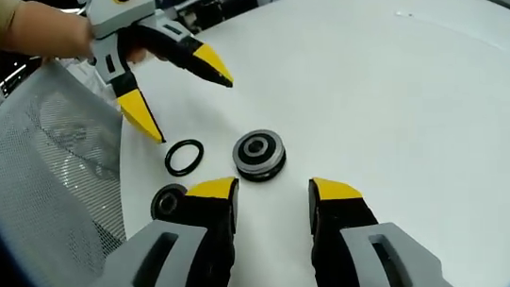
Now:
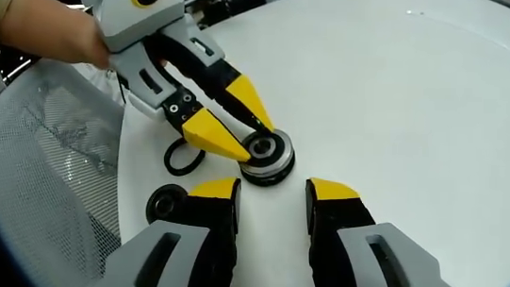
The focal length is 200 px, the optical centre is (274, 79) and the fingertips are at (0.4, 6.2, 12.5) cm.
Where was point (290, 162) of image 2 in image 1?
[282, 160]
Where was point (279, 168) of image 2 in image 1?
[271, 165]
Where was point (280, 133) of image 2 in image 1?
[271, 133]
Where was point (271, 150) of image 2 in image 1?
[263, 149]
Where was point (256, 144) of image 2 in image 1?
[250, 144]
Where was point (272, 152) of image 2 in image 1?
[265, 151]
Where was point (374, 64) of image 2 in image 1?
[364, 66]
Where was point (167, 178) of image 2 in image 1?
[168, 179]
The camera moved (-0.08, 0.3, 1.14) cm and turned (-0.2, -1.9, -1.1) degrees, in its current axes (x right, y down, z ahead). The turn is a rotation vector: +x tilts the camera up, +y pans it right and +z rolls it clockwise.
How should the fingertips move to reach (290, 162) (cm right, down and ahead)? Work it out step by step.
Match in image 1: (282, 160)
Lens distortion: small
With the camera's turn undone = (282, 160) rotated by (0.2, 1.9, 1.1) degrees = (287, 160)
Parallax in x = 287 - 290 = -3 px, too small to triangulate
Depth by eye: about 13.2 cm
Right of the camera: about 1.2 cm
Down from the camera: about 5.9 cm
Offset = (right, down, depth) - fingertips = (1.2, 5.9, 13.2) - (0.4, 6.2, 12.5) = (0.8, -0.3, 0.7) cm
Between the fingers? maybe
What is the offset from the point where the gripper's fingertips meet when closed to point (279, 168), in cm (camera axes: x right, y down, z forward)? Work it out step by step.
Match in image 1: (271, 165)
Lens distortion: small
With the camera's turn undone = (271, 165) rotated by (0.2, 1.9, 1.1) degrees = (276, 164)
Parallax in y = 164 - 168 = -4 px, too small to triangulate
Depth by eye: about 12.5 cm
Right of the camera: about 0.3 cm
Down from the camera: about 6.0 cm
Offset = (right, down, depth) - fingertips = (0.3, 6.0, 12.5) - (0.4, 6.2, 12.5) = (-0.1, -0.2, 0.0) cm
Between the fingers? yes
